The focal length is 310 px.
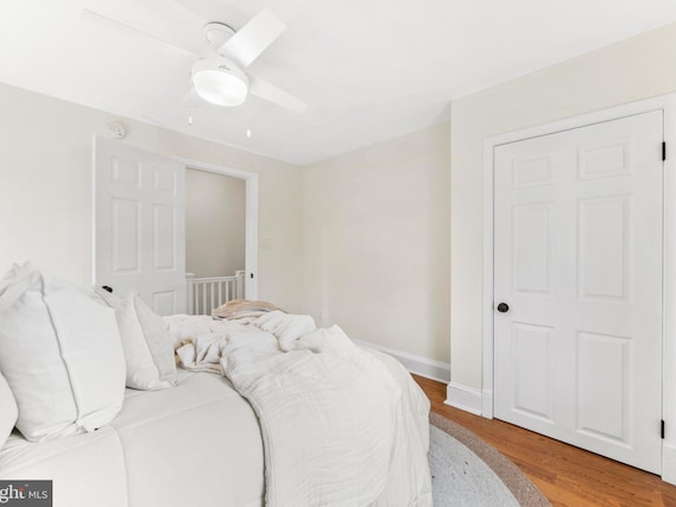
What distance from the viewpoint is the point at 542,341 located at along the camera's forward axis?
79.4 inches

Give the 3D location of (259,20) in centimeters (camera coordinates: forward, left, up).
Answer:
(142, 35, 106)

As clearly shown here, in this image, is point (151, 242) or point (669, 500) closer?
point (669, 500)

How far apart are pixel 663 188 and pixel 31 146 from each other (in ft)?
14.0

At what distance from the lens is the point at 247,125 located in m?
3.09

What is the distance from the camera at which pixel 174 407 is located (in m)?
1.02

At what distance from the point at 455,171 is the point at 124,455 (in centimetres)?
253

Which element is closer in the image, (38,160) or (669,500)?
(669,500)

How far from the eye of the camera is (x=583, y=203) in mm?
1848

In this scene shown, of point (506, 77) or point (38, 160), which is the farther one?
point (38, 160)

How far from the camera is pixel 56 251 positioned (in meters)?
2.59

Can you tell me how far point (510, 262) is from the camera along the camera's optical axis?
2157 mm

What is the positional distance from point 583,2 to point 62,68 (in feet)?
10.5

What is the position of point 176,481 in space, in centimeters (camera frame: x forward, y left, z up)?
(86, 44, -62)

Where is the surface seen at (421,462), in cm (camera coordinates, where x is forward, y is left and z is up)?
(138, -38, -95)

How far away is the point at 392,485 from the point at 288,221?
340cm

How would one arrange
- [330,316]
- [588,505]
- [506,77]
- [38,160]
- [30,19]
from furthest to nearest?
[330,316] → [38,160] → [506,77] → [30,19] → [588,505]

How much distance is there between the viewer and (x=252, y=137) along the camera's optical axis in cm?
339

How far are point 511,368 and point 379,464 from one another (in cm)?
144

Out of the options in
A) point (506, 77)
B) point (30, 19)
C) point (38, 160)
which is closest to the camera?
point (30, 19)

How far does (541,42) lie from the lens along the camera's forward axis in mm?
1781

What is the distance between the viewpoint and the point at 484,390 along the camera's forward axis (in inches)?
88.8

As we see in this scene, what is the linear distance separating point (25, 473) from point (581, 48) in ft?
9.89
